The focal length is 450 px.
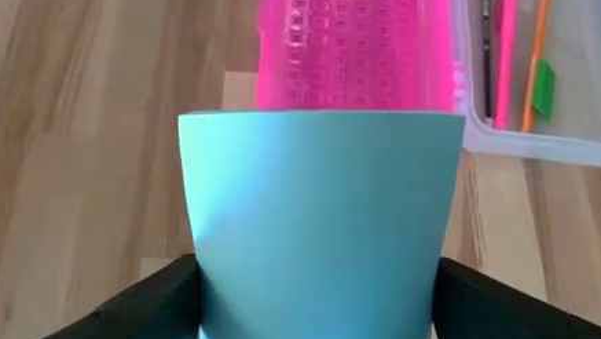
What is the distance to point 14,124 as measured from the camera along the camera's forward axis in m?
0.314

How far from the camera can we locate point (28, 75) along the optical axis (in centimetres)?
33.1

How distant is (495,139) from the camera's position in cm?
30.5

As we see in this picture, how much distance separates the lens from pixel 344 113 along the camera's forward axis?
0.077 meters

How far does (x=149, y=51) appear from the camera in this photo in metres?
0.349

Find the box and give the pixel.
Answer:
(556, 130)

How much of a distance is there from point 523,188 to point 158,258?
0.262m

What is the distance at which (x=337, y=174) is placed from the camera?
0.260ft

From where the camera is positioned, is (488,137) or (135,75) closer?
(488,137)

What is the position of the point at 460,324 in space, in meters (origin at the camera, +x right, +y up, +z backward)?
(0.033, -0.032, -0.090)

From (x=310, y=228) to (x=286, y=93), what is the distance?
26.4cm

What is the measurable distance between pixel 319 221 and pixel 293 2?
1.074 ft

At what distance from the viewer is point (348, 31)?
367 mm

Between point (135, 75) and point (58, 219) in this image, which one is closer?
point (58, 219)

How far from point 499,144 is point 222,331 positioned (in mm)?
271

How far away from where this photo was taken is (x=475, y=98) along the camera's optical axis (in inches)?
13.56

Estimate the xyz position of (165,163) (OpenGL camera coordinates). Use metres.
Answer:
(-0.095, 0.004, -0.311)

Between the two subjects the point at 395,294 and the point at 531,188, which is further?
the point at 531,188
